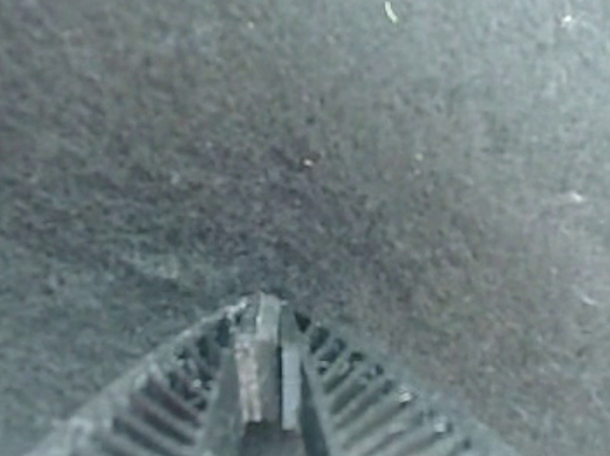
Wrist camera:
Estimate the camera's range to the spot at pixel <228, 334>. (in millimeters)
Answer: I'd say 124 millimeters.
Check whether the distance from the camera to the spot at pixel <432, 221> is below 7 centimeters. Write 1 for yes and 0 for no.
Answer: 0
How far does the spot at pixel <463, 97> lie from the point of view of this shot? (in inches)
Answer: That's 5.2 inches.
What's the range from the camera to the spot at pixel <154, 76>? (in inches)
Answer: Looks like 4.9 inches.
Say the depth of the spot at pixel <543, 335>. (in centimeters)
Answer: 14.0 centimeters.
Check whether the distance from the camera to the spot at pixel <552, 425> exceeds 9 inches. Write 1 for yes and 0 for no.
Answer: 0
